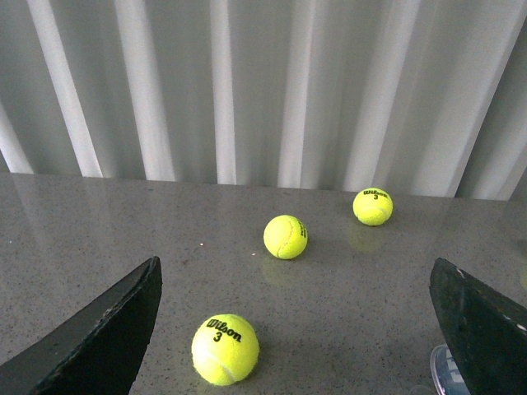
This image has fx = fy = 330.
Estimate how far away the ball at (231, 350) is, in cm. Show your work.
Physical size ≈ 6.7 cm
Opposite edges: (192, 350), (258, 350)
Size in pixels = 258 - 192 = 66 px
Distance from the camera = focal length * physical size / size in pixels = 330 * 6.7 / 66 = 33.5 cm
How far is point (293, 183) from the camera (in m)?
0.71
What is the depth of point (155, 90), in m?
0.60
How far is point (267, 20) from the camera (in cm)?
55.1
